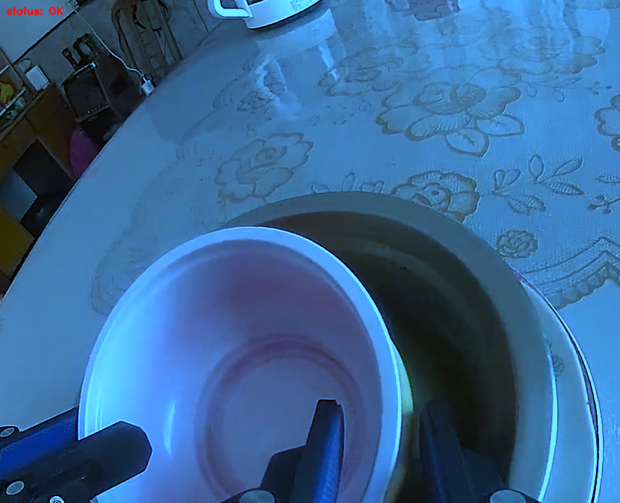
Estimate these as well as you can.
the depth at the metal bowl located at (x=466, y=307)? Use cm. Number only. 12.6
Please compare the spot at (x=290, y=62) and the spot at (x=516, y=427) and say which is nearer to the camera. spot at (x=516, y=427)
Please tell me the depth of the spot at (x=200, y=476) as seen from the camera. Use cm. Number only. 15.5
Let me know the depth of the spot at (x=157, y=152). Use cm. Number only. 47.6
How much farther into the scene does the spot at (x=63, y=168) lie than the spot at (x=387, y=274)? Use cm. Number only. 247.3
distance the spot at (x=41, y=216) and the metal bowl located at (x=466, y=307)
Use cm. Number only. 313.6
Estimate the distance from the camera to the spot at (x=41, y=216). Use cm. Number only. 265.8
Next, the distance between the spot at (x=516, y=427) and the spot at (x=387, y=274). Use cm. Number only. 6.7
